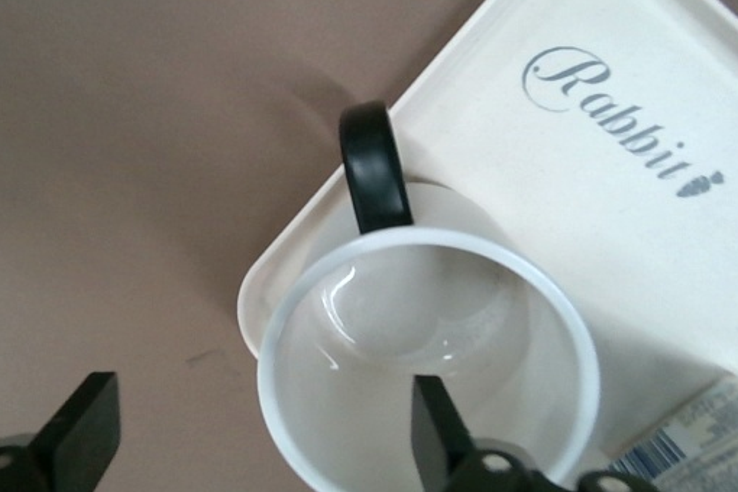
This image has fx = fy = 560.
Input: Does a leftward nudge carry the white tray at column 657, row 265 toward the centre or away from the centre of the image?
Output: toward the centre
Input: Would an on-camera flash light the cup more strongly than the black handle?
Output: no
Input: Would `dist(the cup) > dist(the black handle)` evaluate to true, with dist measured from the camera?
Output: yes
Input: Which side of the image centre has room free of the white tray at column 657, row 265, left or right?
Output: left
